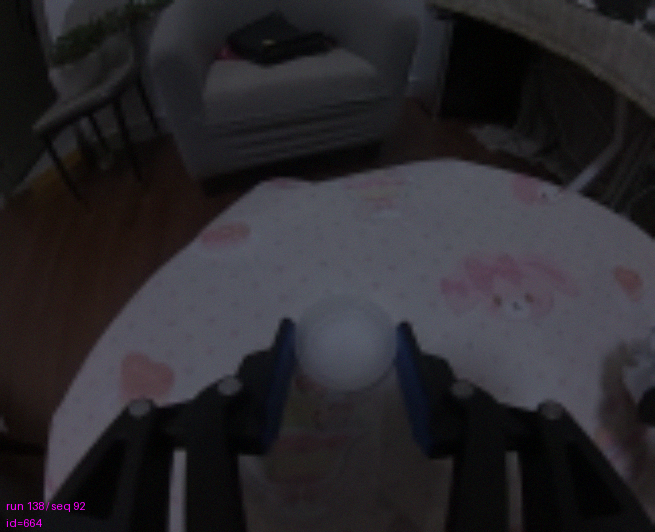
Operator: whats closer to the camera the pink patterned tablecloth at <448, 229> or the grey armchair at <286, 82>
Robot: Of the grey armchair at <286, 82> and the pink patterned tablecloth at <448, 229>, the one nearer the lens is the pink patterned tablecloth.
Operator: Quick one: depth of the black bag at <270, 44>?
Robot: Measured from the camera, the black bag at <270, 44> is 74.5 centimetres away.
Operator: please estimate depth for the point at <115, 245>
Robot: Judging by eye, the point at <115, 245> is 86.0 centimetres from the camera.
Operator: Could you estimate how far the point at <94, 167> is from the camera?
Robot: The depth of the point at <94, 167> is 116.4 centimetres.
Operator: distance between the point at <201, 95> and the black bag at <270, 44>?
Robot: The point at <201, 95> and the black bag at <270, 44> sit about 28.2 centimetres from each other.
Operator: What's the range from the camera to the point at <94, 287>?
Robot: The estimated depth of the point at <94, 287> from the camera is 76.6 centimetres.
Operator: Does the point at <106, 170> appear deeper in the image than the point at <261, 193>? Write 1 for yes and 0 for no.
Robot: 1
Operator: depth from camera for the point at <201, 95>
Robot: The range from the camera to the point at <201, 95> is 66.2 centimetres.
